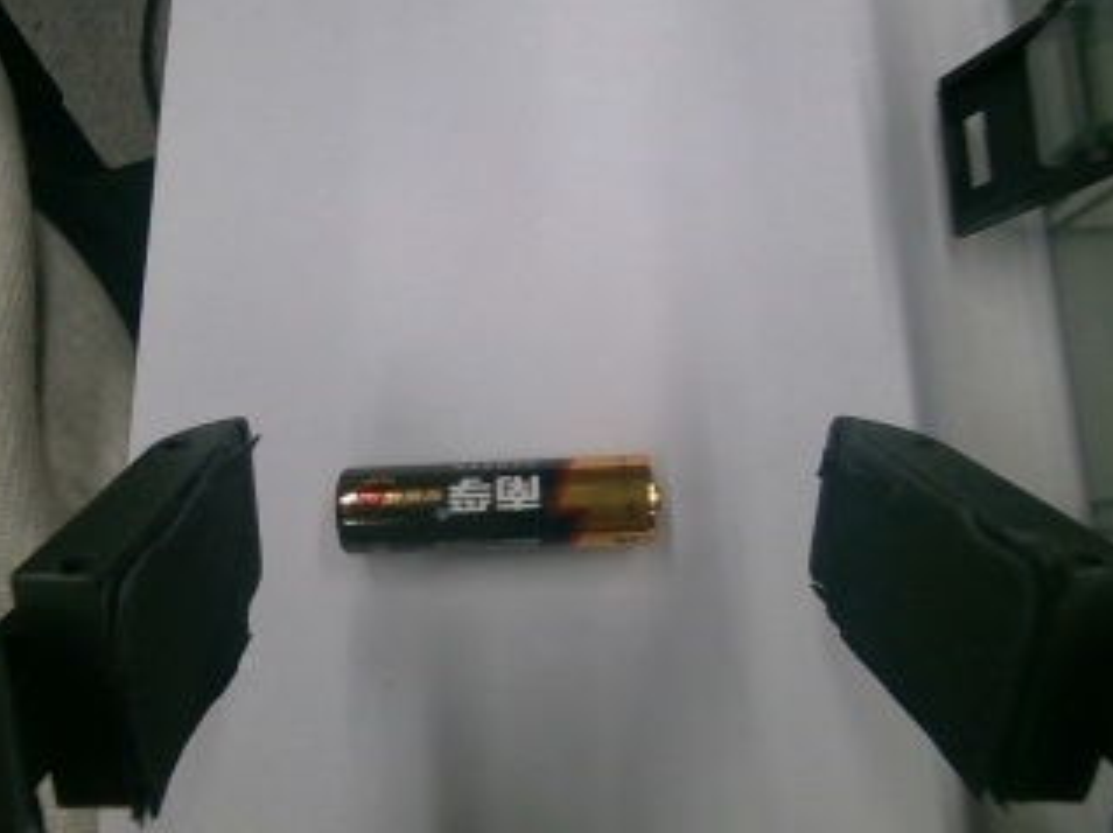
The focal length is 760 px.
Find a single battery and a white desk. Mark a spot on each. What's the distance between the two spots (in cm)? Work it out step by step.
Single battery: at (495, 505), depth ≈ 11.6 cm
White desk: at (519, 204), depth ≈ 13.9 cm
Difference across the image ≈ 5.2 cm
Depth difference = 13.9 - 11.6 = 2.3 cm
Total distance = √(difference across the image² + depth difference²) = √(5.2² + 2.3²) = 5.7 cm
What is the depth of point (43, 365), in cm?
19.9
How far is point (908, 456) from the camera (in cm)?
8.0
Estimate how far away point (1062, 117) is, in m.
0.104
